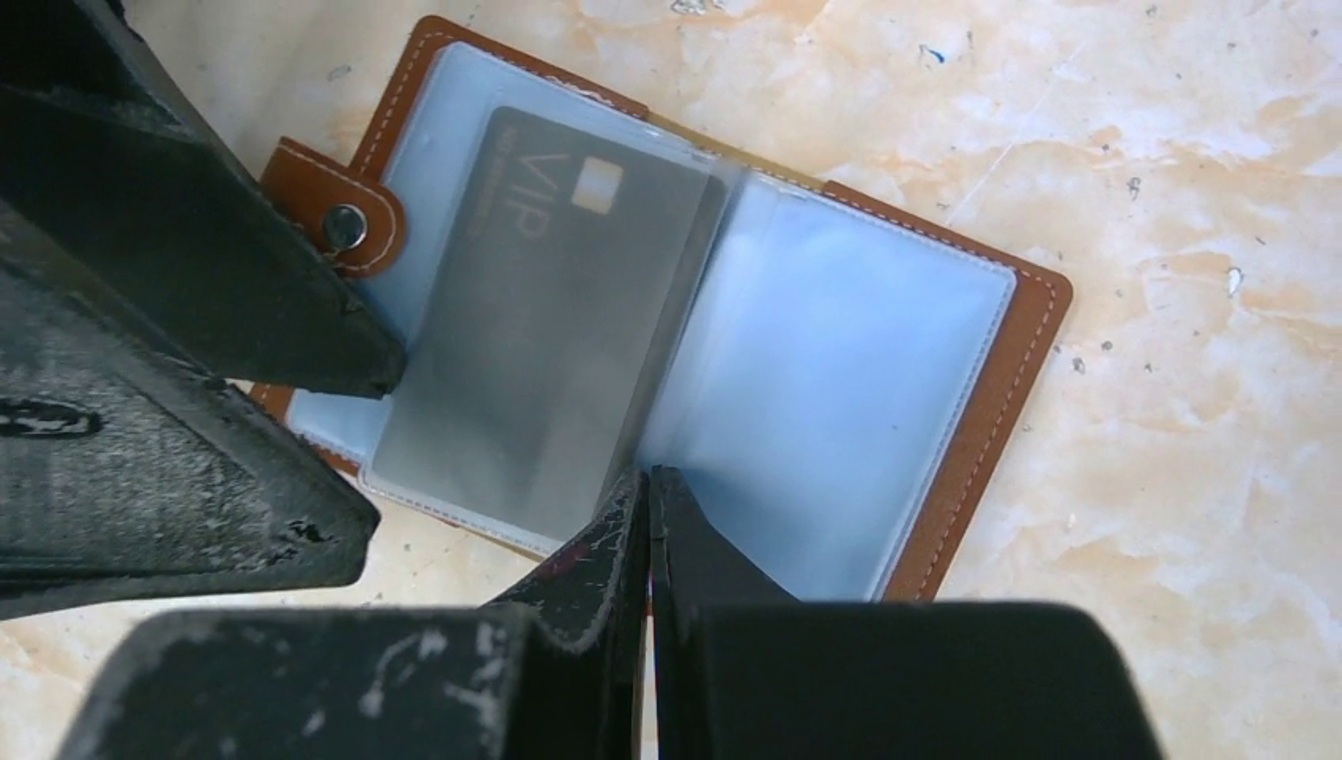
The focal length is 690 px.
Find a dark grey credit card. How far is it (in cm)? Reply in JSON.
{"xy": [589, 217], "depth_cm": 14.9}
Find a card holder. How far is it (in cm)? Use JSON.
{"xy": [887, 320], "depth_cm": 14.9}
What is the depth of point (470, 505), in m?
0.152
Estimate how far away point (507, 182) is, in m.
0.150
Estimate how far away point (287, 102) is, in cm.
16.5
